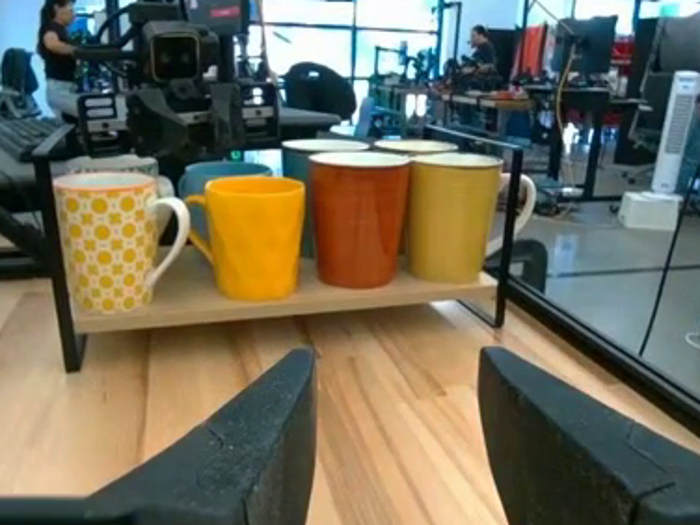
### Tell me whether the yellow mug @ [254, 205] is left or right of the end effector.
left

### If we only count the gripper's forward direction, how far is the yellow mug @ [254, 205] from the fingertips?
392 mm

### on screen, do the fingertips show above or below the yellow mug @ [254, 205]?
below

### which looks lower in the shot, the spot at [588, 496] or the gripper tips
the spot at [588, 496]

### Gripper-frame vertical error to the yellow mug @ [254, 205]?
down: 75 mm

